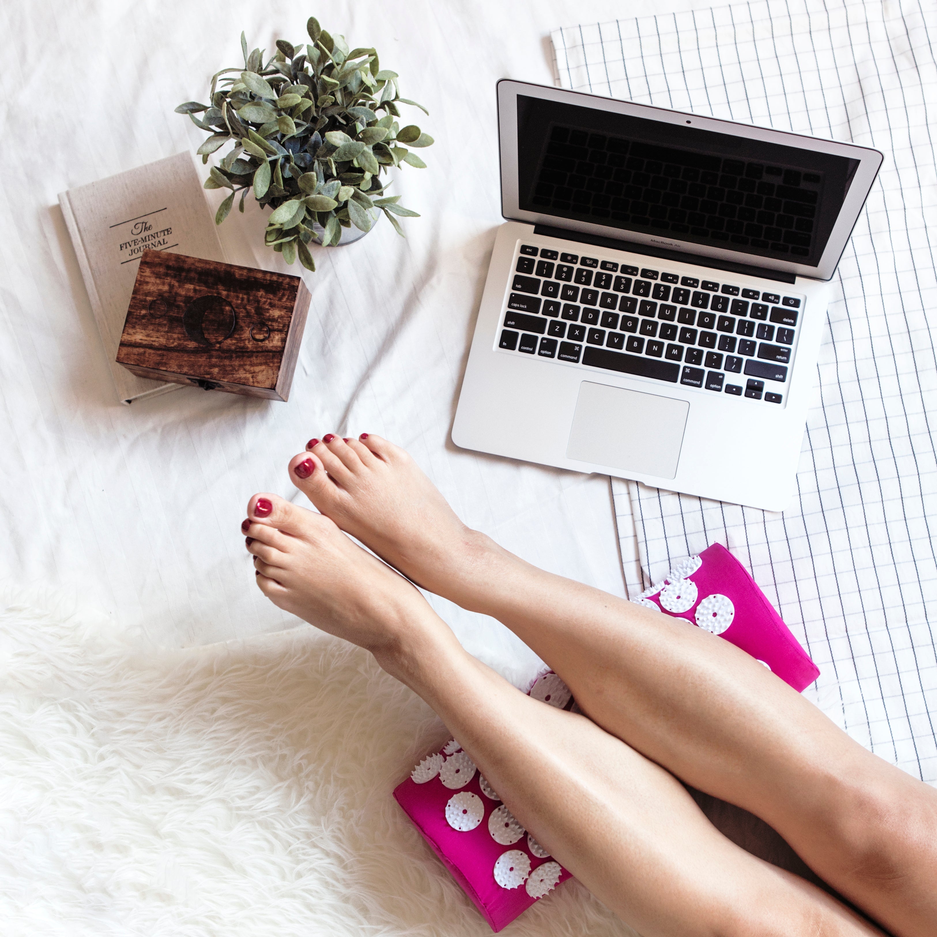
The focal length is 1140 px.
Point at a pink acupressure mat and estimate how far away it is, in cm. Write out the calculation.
Position in the image: (484, 813)
Edges: (442, 862), (757, 588)
Size in pixels = √((757 − 442)² + (862 − 588)²) = 417 px
True size ≈ 37.1 cm
Distance = focal length × true size / size in pixels = 1140 × 37.1 / 417 = 101.4 cm
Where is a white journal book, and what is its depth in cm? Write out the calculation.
Position in the image: (126, 237)
Edges: (117, 398), (155, 162)
Size in pixels = √((155 − 117)² + (398 − 162)²) = 239 px
True size ≈ 23.0 cm
Distance = focal length × true size / size in pixels = 1140 × 23.0 / 239 = 109.7 cm
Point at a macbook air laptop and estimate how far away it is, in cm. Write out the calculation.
Position in the image: (655, 294)
Edges: (614, 474), (696, 118)
Size in pixels = √((696 − 614)² + (474 − 118)²) = 365 px
True size ≈ 33.9 cm
Distance = focal length × true size / size in pixels = 1140 × 33.9 / 365 = 105.9 cm
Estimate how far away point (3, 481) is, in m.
1.094
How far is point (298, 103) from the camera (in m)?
0.931
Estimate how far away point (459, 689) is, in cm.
96.8
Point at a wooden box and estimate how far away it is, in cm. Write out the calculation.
Position in the image: (215, 325)
Edges: (126, 312), (301, 340)
Size in pixels = √((301 − 126)² + (340 − 312)²) = 177 px
True size ≈ 15.9 cm
Distance = focal length × true size / size in pixels = 1140 × 15.9 / 177 = 102.4 cm
